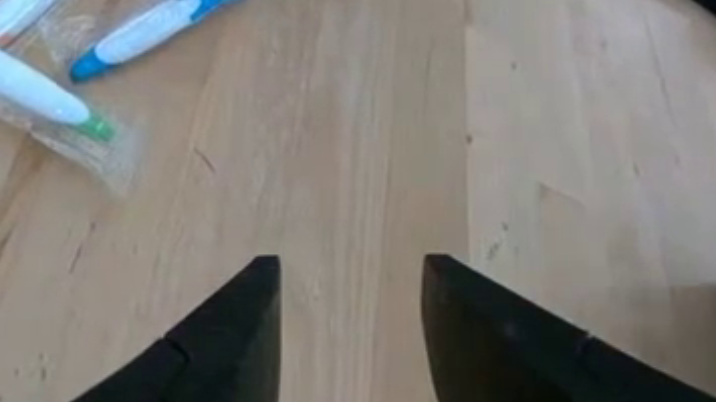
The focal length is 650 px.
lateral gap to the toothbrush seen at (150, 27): 6.8 centimetres left.
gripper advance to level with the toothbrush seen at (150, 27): 17.7 centimetres.
